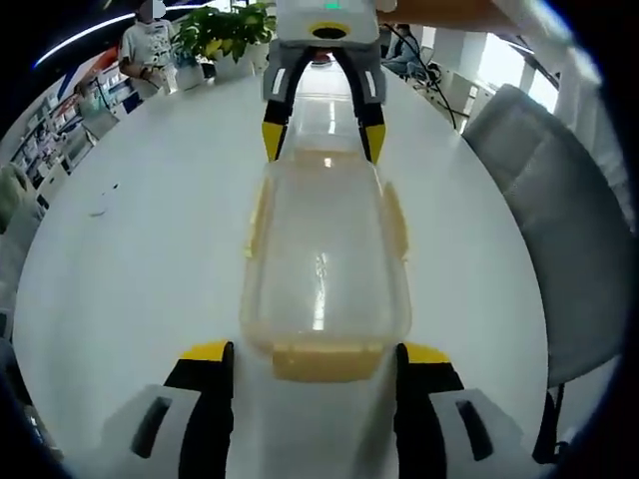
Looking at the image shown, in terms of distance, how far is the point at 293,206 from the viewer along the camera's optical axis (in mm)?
181

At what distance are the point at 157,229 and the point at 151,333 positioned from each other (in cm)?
10.6

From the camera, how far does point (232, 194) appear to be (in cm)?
19.1

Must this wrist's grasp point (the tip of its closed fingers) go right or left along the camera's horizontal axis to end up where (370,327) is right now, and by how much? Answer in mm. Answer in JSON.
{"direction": "right", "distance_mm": 38}

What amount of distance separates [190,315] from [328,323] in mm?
101

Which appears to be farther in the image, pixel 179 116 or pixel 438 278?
pixel 179 116

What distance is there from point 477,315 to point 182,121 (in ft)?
1.828

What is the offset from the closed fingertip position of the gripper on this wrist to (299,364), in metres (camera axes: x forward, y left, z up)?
(-0.015, 0.008, -0.018)

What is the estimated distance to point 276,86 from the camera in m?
0.144

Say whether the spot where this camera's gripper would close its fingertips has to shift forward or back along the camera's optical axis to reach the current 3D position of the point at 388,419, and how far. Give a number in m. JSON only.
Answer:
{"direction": "back", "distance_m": 0.030}

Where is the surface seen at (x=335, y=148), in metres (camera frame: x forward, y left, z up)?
(0.232, -0.023, 0.118)

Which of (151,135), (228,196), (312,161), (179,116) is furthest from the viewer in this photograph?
(179,116)

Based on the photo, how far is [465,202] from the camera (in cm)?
19.3

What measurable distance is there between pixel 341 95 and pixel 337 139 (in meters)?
0.202

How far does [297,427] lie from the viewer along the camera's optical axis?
9.3 cm

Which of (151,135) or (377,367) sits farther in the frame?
(151,135)

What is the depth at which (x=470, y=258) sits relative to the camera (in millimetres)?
155

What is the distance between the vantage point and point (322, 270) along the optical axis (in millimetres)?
150

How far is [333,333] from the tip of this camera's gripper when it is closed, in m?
0.014

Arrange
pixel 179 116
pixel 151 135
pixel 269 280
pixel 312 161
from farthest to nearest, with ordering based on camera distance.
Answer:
pixel 179 116 → pixel 151 135 → pixel 312 161 → pixel 269 280

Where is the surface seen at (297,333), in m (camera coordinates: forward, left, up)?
(0.126, 0.013, -0.055)

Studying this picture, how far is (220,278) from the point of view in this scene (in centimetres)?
14.5

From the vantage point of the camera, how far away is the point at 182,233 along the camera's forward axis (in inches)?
6.60

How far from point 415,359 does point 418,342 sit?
45 mm

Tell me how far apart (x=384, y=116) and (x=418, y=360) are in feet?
1.167

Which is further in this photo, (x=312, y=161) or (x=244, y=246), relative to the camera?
(x=312, y=161)

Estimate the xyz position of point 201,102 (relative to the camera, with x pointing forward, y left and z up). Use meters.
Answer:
(0.377, 0.289, 0.362)
